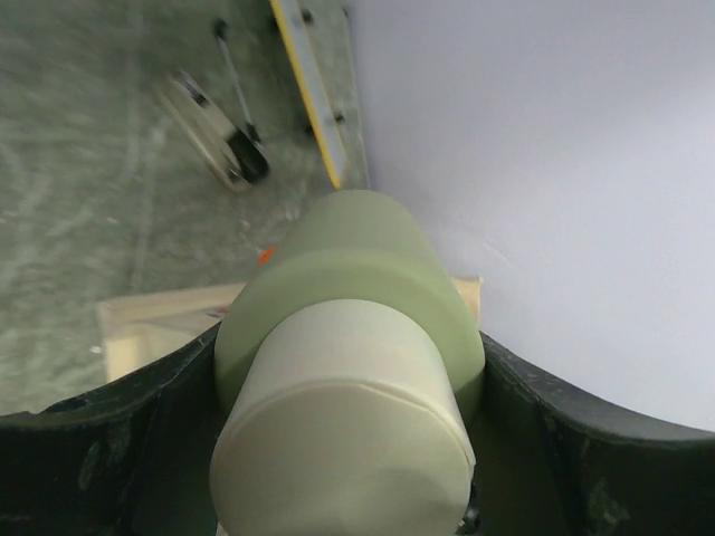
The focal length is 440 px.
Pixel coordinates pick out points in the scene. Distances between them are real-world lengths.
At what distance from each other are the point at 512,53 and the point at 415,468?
2.228 feet

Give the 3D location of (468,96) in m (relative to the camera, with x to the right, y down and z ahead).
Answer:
(0.174, -0.270, 0.674)

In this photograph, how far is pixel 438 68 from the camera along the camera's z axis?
69.5cm

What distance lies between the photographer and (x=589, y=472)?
0.066m

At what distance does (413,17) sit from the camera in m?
0.702

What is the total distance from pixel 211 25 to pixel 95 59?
0.159 m

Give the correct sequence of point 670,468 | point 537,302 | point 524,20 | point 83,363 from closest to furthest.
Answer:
point 670,468
point 83,363
point 524,20
point 537,302

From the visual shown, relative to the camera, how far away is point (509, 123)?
2.115 ft

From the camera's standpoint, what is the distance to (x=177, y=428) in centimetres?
9.2

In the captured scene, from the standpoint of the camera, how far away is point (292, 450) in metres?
0.077

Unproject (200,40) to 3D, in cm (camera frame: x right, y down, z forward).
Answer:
(-18.8, -27.8, 52.2)

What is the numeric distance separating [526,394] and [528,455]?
1.2 cm

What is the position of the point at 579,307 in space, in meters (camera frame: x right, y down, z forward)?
(0.330, 0.054, 0.643)

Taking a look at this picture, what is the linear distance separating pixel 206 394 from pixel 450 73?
2.279ft

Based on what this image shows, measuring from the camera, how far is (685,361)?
57.7cm

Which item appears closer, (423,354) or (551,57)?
(423,354)

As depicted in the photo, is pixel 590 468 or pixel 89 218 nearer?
pixel 590 468

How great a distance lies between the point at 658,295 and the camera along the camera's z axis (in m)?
0.578

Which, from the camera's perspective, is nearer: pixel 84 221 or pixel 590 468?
pixel 590 468

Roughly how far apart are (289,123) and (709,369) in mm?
657

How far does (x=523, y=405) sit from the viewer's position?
0.088 meters

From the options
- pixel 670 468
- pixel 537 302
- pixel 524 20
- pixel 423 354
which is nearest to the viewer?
pixel 670 468
